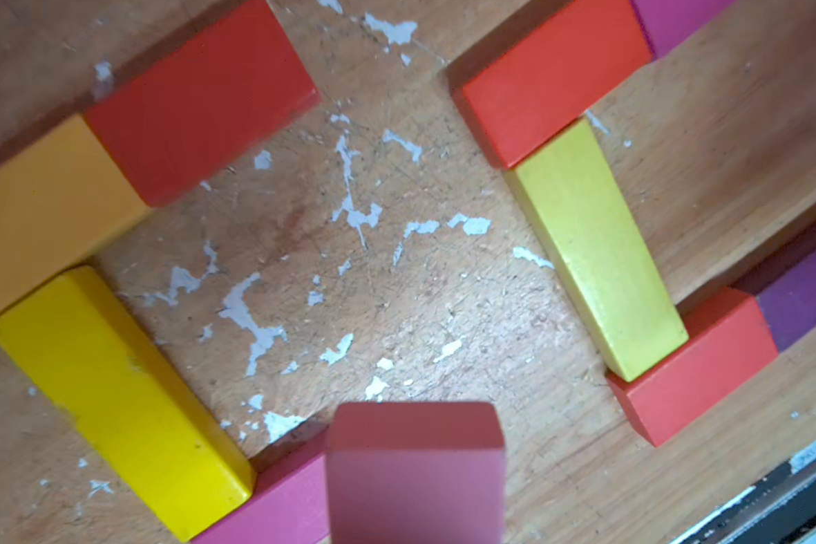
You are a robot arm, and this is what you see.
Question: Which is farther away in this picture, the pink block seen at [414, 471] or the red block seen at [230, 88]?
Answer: red block

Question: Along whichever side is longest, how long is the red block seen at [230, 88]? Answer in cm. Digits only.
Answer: 5.9

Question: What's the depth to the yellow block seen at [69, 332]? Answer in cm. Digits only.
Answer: 14.2

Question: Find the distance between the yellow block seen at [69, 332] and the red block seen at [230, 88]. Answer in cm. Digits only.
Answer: 8.5

